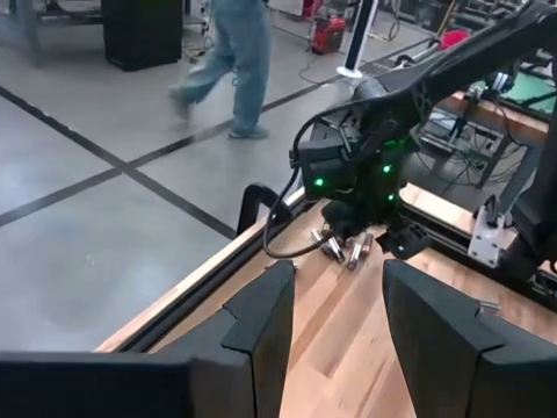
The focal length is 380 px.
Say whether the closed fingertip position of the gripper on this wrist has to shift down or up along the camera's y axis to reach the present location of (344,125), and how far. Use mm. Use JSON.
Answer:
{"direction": "up", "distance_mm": 119}

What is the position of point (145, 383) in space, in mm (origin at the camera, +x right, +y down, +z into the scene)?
(-12, 16, 36)

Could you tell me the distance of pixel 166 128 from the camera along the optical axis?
2.590 m

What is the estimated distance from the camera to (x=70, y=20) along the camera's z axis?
3.088m

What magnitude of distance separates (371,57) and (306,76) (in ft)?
4.308

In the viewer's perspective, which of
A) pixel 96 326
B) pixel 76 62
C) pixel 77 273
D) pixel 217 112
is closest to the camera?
pixel 96 326

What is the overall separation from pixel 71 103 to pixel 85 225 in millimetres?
1256

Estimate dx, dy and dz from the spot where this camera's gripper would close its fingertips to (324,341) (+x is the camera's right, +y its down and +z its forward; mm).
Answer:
(39, 148, 361)

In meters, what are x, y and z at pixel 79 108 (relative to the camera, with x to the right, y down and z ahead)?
(-1.306, -0.662, 2.589)

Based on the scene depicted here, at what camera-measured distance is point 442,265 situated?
62.2 centimetres

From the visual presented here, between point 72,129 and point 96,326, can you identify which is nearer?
point 96,326

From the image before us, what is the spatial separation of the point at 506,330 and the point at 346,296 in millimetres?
488

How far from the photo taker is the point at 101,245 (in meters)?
1.689

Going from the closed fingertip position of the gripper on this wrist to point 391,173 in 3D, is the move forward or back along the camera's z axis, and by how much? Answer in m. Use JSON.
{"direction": "forward", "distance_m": 0.346}

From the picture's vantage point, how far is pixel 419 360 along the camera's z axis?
0.079 metres

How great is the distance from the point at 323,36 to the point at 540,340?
16.184ft

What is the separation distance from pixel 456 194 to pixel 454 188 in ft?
0.212

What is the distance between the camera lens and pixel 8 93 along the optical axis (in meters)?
2.580

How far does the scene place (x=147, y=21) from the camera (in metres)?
3.105

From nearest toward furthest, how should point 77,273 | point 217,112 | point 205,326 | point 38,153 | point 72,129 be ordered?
point 205,326 < point 77,273 < point 38,153 < point 72,129 < point 217,112

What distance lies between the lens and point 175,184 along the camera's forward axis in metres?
2.119

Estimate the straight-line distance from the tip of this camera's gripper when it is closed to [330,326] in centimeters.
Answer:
40.9

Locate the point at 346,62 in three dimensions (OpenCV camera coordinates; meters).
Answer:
(0.791, -1.695, 4.296)

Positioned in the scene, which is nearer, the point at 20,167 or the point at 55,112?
the point at 20,167

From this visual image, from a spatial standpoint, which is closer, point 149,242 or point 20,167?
point 149,242

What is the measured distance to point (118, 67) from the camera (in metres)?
3.224

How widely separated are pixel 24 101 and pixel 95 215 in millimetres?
1266
